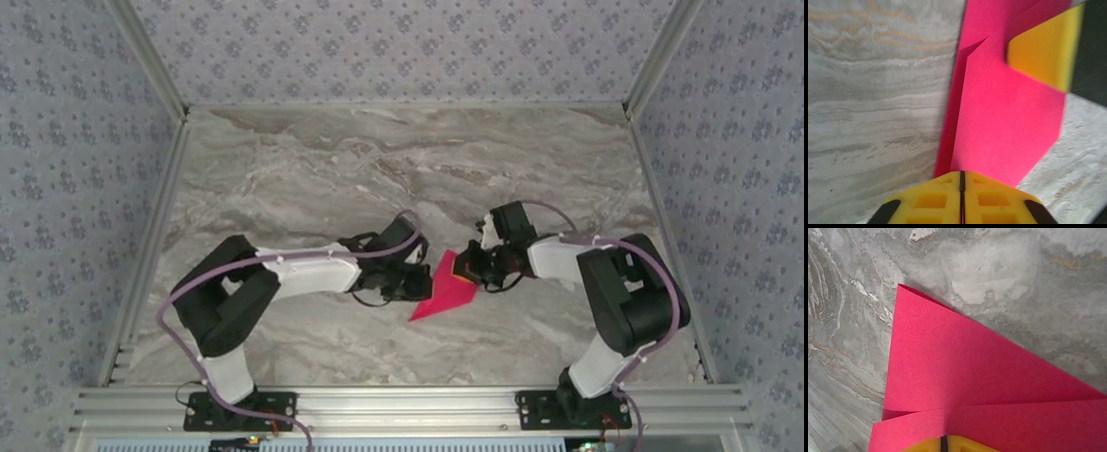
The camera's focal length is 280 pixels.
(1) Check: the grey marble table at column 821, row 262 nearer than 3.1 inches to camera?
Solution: No
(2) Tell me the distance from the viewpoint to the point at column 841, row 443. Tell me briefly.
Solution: Somewhere near 6.3 inches.
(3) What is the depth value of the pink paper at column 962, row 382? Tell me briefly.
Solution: 3.2 inches.
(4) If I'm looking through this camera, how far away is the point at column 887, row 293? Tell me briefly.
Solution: Close to 3.7 inches.
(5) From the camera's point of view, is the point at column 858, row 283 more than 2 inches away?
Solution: Yes
